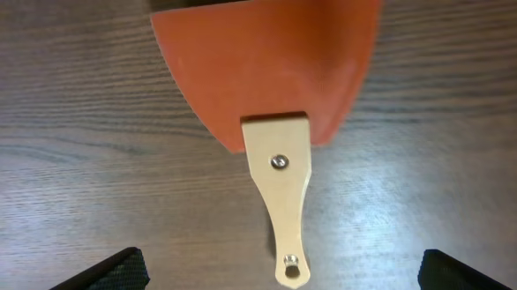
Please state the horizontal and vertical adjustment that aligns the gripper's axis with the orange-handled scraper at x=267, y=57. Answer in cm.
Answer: 0.6 left, then 5.8 up
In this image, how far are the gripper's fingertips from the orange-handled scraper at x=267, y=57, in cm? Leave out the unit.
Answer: 8.8
